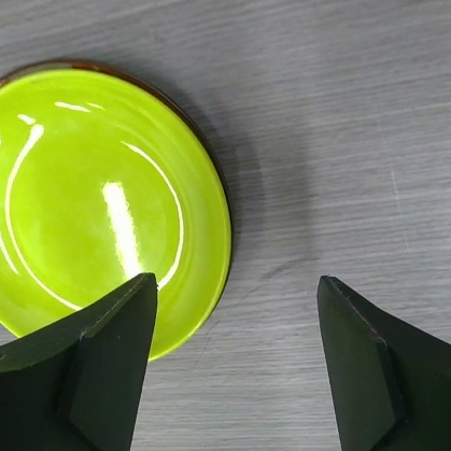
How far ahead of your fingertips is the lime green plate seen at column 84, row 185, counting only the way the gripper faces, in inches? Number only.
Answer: 3.0
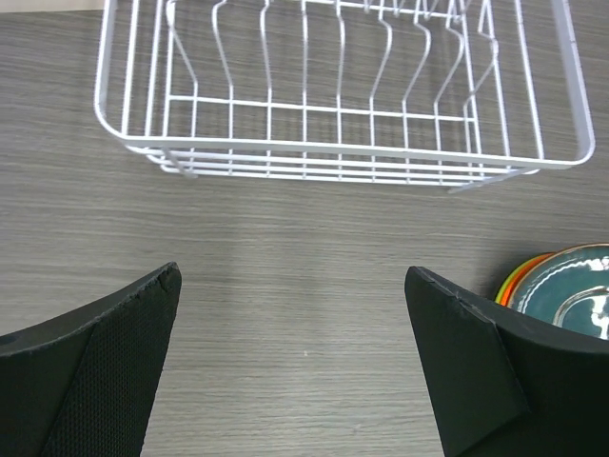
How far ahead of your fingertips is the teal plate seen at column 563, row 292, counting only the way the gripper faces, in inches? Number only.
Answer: 3.1
